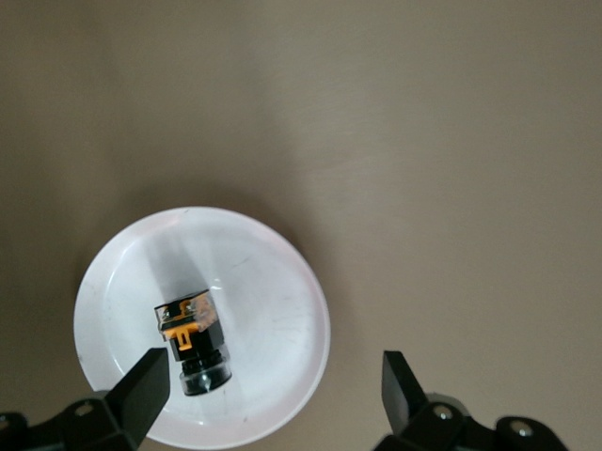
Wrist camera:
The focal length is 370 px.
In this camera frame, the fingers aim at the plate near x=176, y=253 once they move up.
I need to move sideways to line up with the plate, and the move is 0.084 m to the left.
